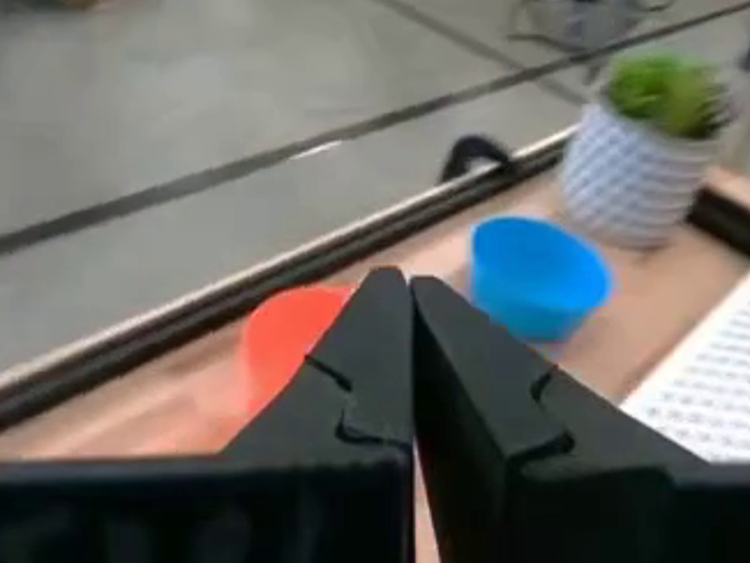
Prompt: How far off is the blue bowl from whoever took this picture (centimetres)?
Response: 57.2

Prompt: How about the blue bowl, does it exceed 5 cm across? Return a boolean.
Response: true

